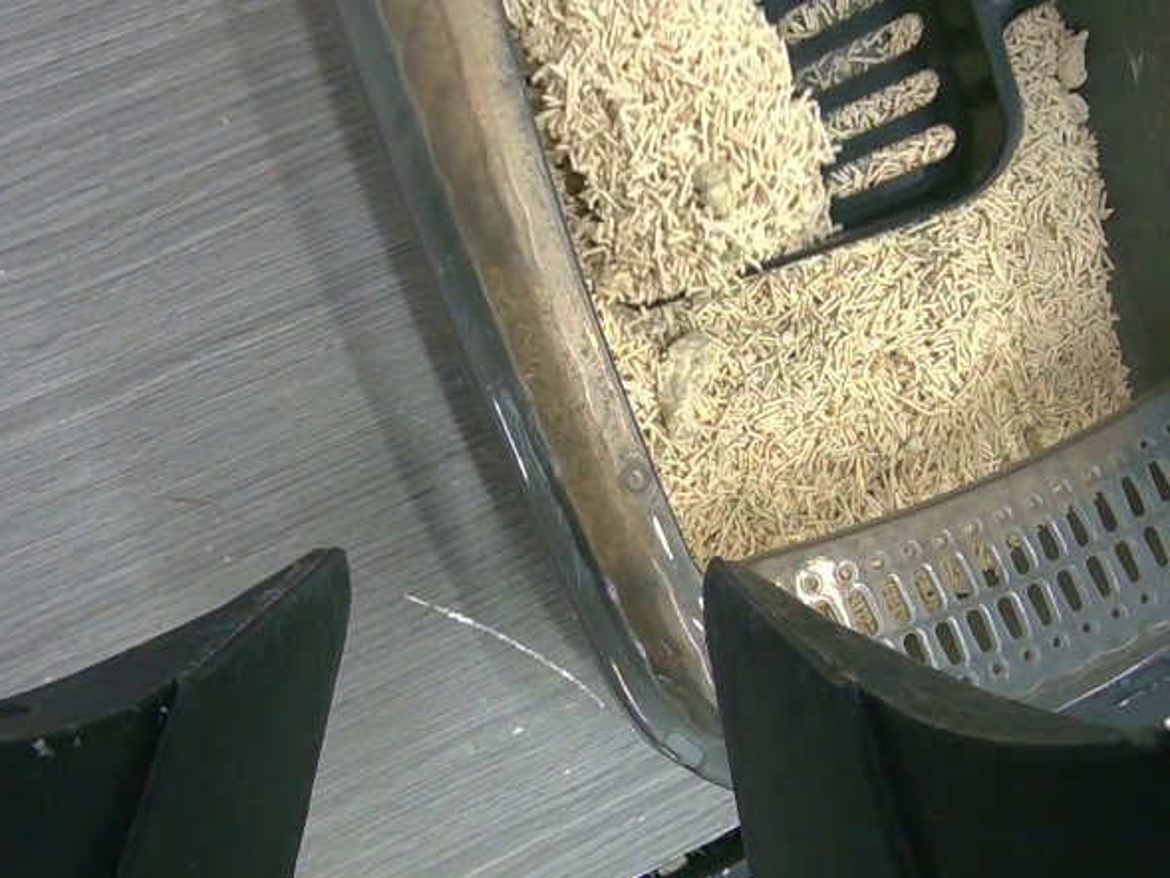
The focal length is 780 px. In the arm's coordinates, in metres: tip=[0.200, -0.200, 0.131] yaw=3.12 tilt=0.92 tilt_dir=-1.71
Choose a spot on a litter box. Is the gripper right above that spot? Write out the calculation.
Litter box: at (1022, 585)
Where the gripper would land: (470, 540)
Gap right in the picture ≈ 0.146 m
Gap up in the picture ≈ -0.008 m
Picture right, in the arm's axes = (cos(yaw), sin(yaw)) = (cos(3.12), sin(3.12)) = (-1.000, 0.022)
Picture up, in the arm's axes = (-sin(yaw), cos(yaw)) = (-0.022, -1.000)
Move = gap right · picture right + gap up · picture up = 0.146 · (-1.000, 0.022) + (-0.008) · (-0.022, -1.000) = (-0.146, 0.011) m
New position = tip + move = (0.200, -0.200) + (-0.146, 0.011) = (0.054, -0.189) m
Length of the move = √((-0.146)² + 0.011²) = 0.146 m
Lined up (within 0.02 m)? 0.146 ≥ 0.02, so no
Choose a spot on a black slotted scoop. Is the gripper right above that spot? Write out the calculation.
Black slotted scoop: at (960, 44)
Where the gripper would land: (470, 540)
Gap right in the picture ≈ 0.169 m
Gap up in the picture ≈ 0.178 m
Picture right, in the arm's axes = (cos(yaw), sin(yaw)) = (cos(3.12), sin(3.12)) = (-1.000, 0.022)
Picture up, in the arm's axes = (-sin(yaw), cos(yaw)) = (-0.022, -1.000)
Move = gap right · picture right + gap up · picture up = 0.169 · (-1.000, 0.022) + 0.178 · (-0.022, -1.000) = (-0.173, -0.174) m
New position = tip + move = (0.200, -0.200) + (-0.173, -0.174) = (0.027, -0.374) m
Length of the move = √((-0.173)² + (-0.174)²) = 0.245 m
Lined up (within 0.02 m)? 0.245 ≥ 0.02, so no
